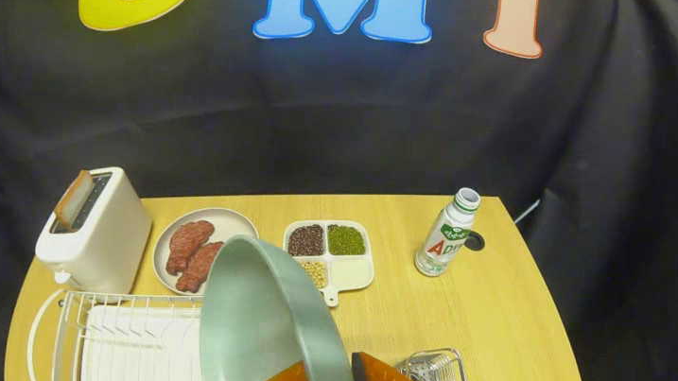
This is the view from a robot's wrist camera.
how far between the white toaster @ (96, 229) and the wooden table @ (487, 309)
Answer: About 67.0 cm.
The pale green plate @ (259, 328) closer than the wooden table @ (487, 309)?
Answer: yes
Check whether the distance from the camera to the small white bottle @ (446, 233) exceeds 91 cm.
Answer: no
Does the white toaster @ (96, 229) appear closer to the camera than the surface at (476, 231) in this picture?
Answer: yes
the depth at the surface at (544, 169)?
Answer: Its depth is about 81.7 cm.
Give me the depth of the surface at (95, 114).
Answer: That's 51.5 cm.
